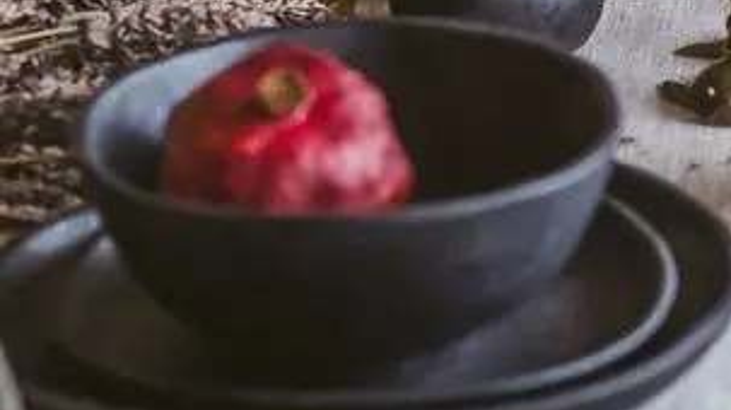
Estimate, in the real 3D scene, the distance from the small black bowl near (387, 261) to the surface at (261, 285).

About 0.04 meters

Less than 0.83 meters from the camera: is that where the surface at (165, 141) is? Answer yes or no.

No

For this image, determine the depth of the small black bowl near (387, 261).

About 1.56 meters

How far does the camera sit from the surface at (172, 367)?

About 1.61 meters

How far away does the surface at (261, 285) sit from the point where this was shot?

About 1.57 meters

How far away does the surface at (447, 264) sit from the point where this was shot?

About 1.57 meters

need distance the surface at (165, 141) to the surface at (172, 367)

About 0.07 meters

